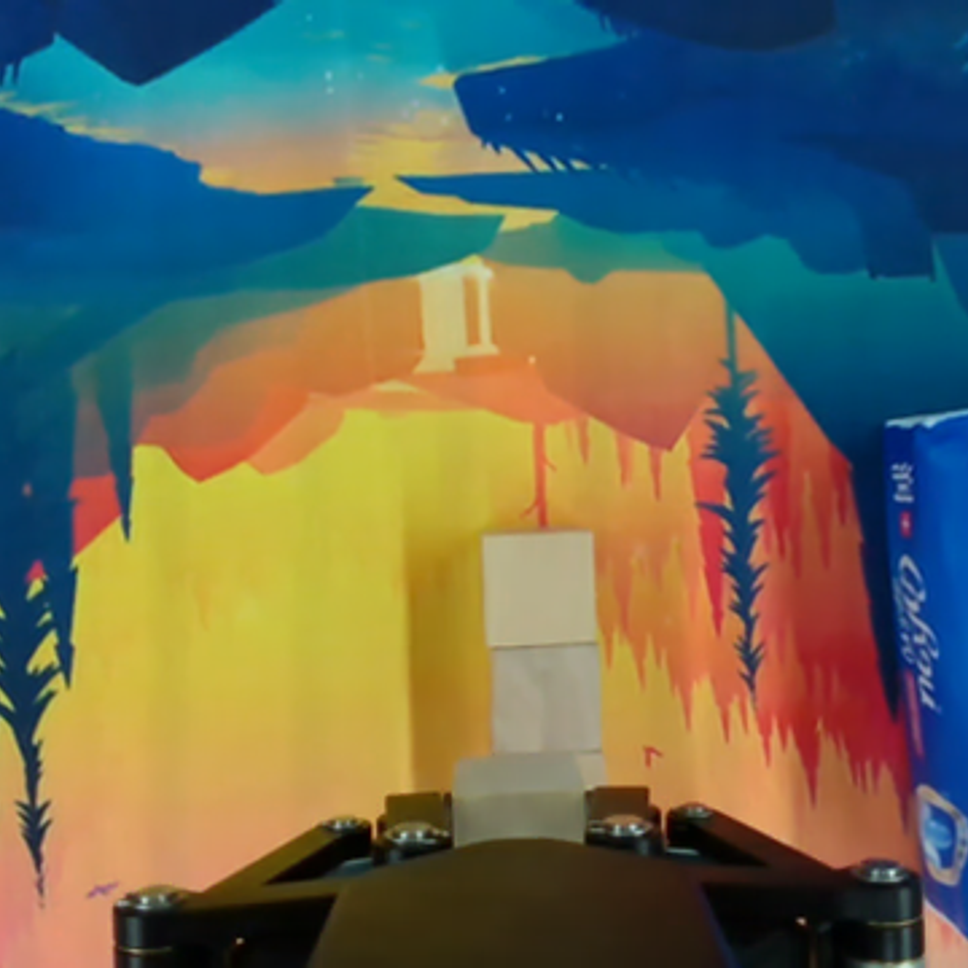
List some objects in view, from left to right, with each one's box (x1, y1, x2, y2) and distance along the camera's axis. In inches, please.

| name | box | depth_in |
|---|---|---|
| white wooden block | [481, 530, 597, 648] | 12.5 |
| white wooden block | [492, 643, 602, 753] | 12.6 |

